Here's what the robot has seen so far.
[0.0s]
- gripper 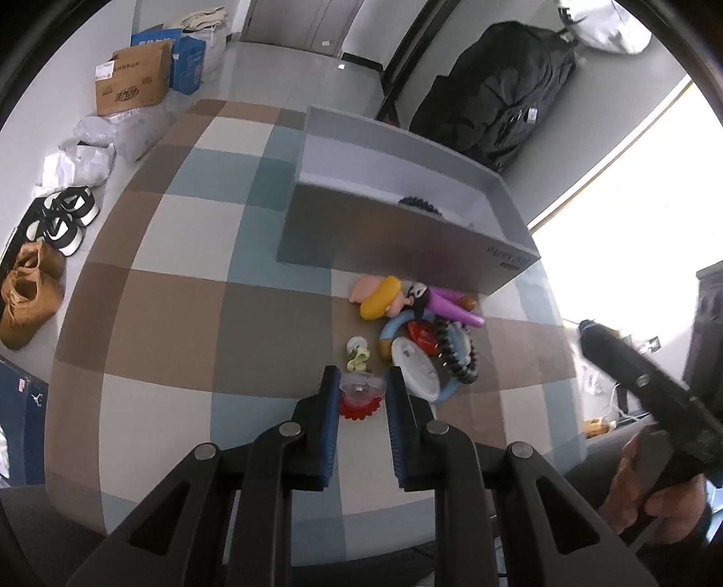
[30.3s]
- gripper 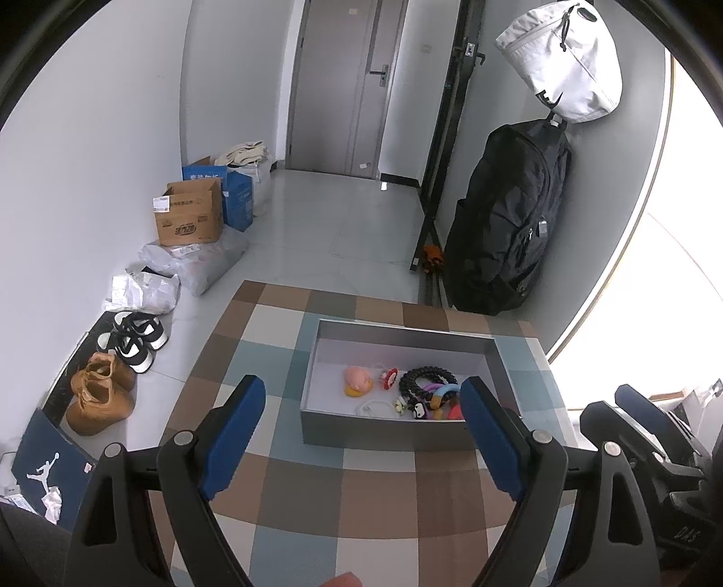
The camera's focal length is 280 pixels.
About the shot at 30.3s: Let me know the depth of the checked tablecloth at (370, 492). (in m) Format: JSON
{"estimate_m": 0.191}

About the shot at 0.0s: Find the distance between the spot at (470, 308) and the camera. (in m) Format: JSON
{"estimate_m": 0.180}

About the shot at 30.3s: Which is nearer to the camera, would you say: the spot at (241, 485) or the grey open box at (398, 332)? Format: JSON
{"estimate": "spot at (241, 485)"}

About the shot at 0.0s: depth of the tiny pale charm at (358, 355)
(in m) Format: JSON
{"estimate_m": 0.148}

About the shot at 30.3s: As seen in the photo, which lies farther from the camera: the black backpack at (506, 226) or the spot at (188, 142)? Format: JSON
{"estimate": "spot at (188, 142)"}

